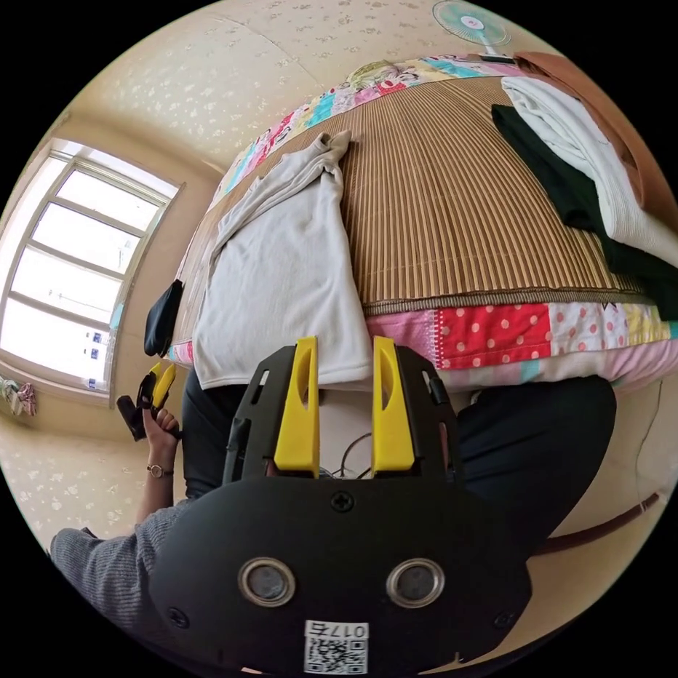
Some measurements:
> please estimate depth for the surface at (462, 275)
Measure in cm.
Around 16.9 cm.
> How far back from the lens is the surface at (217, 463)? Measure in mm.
327 mm or so.
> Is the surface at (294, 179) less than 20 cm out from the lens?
Nope.
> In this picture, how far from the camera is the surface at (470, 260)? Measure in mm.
Roughly 167 mm.
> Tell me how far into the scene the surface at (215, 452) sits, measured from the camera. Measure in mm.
It's roughly 346 mm from the lens.
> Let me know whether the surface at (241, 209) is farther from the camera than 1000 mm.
Nope.
